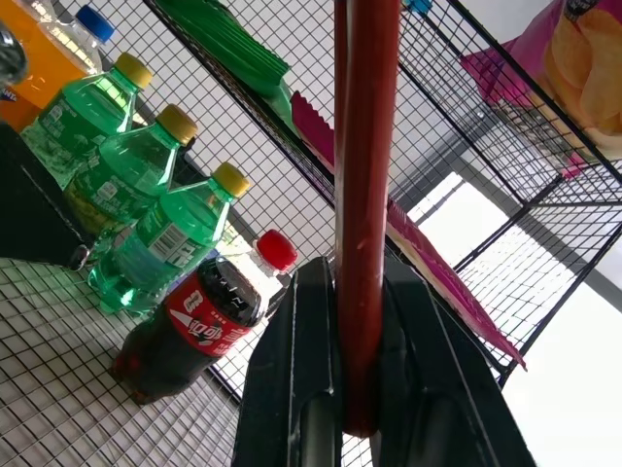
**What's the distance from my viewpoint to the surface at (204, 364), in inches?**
10.2

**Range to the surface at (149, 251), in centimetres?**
28.8

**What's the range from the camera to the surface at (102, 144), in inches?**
11.2

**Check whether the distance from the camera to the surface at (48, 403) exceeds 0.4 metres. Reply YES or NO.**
NO

